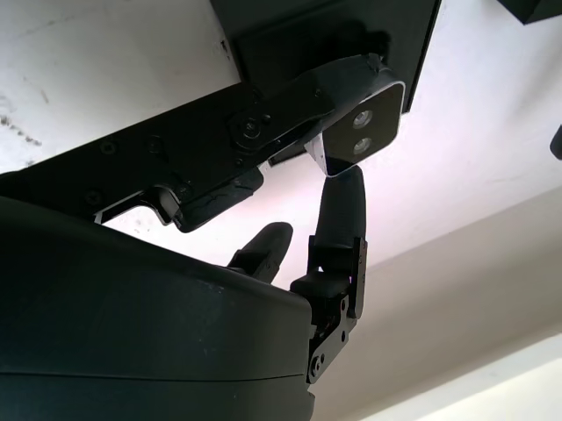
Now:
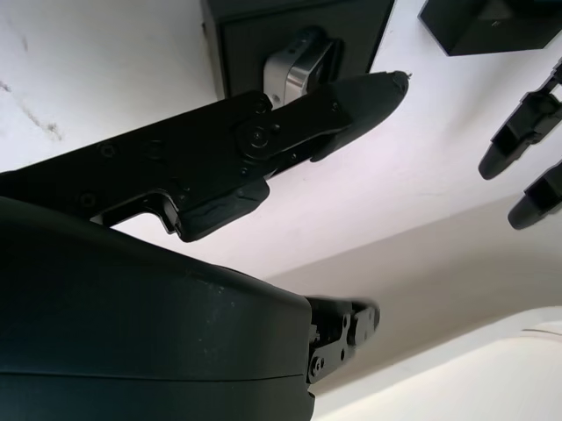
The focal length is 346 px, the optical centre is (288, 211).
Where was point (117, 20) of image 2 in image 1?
[129, 54]
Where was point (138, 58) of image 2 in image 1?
[158, 89]
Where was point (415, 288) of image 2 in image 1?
[493, 282]
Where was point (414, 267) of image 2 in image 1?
[489, 259]
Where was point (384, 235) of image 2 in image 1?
[451, 229]
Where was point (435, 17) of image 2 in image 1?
out of view
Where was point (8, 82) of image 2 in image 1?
[37, 136]
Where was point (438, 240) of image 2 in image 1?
[515, 228]
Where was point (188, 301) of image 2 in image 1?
on the gripper
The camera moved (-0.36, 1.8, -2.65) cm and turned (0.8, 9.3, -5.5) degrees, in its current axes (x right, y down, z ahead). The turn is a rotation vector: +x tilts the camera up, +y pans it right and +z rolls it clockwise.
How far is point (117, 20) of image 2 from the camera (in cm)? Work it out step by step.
Match in image 1: (129, 54)
Lens distortion: small
Without the rotation = (129, 54) rotated by (-0.8, -9.3, 5.5) degrees = (74, 27)
Shift in x = 74 − 117 = -43 px
Pixels from centre = 74 − 288 = -214 px
Depth = (focal length × move right − pixels from centre × move ahead) ÷ shift = (346 × (-0.36) − (-214) × (-2.65)) ÷ (-43) = (-124.56 − 567.1) ÷ (-43) = -691.66 ÷ (-43) = 16.1 cm
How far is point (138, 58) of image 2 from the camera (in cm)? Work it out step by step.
Match in image 1: (158, 89)
Lens distortion: small
Without the rotation = (158, 89) rotated by (-0.8, -9.3, 5.5) degrees = (104, 70)
Shift in x = 104 − 138 = -34 px
Pixels from centre = 104 − 288 = -184 px
Depth = (focal length × move right − pixels from centre × move ahead) ÷ shift = (346 × (-0.36) − (-184) × (-2.65)) ÷ (-34) = (-124.56 − 487.6) ÷ (-34) = -612.16 ÷ (-34) = 18.0 cm
